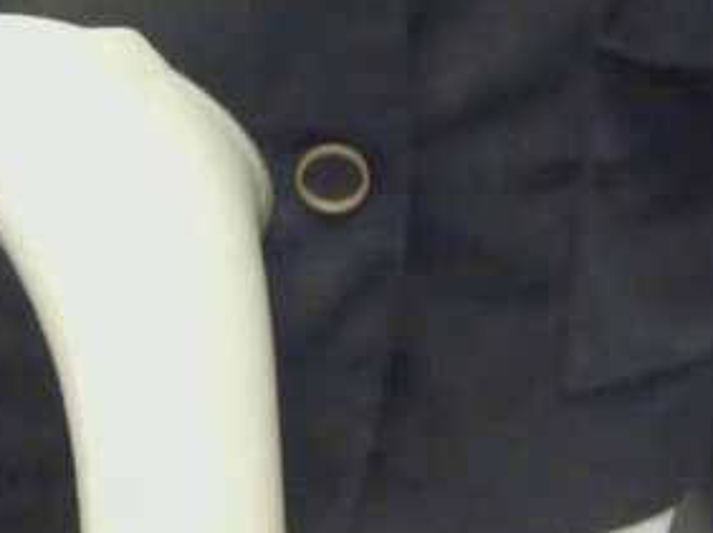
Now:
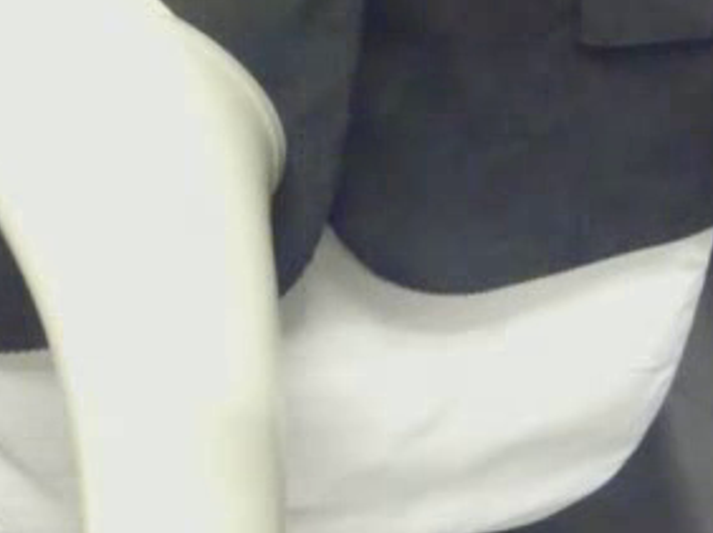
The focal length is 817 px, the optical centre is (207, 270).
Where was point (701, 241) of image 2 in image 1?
[662, 518]
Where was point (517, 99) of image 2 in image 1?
[504, 438]
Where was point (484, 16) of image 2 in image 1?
[482, 376]
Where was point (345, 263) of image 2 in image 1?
out of view
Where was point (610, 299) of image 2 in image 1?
out of view
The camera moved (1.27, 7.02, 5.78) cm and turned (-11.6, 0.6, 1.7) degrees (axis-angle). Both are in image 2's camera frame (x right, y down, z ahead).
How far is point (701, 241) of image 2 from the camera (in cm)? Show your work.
Same point in image 1: (662, 518)
Lens distortion: too large to triangulate
Estimated depth ~ 28.1 cm
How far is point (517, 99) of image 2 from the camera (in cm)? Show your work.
Same point in image 1: (504, 438)
Lens distortion: too large to triangulate
Estimated depth ~ 23.5 cm
